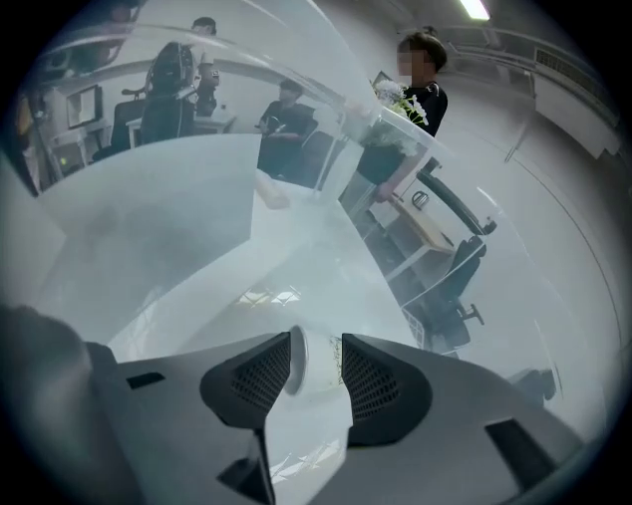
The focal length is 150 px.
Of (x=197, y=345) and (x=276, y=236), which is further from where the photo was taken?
(x=276, y=236)

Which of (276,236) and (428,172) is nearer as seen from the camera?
(428,172)

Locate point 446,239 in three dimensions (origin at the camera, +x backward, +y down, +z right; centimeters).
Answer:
(-22.1, -2.6, 23.1)

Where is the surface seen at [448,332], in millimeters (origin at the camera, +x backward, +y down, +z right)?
(-238, 167, 285)

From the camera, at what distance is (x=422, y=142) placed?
19.0cm

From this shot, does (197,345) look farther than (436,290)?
No

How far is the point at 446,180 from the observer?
19.0cm

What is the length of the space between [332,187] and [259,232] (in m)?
0.294

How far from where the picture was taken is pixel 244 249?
27.1 centimetres

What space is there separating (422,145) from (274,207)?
34.5cm

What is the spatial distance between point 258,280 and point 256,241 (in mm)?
90

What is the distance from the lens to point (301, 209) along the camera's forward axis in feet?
1.420

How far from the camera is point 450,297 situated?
239mm

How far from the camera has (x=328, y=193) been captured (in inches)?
19.60

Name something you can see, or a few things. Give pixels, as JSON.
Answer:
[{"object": "cup", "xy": [314, 365]}]

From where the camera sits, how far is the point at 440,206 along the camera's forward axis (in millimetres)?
213

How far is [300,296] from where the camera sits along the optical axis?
0.255 metres

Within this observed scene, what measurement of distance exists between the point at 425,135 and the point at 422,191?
9.5cm
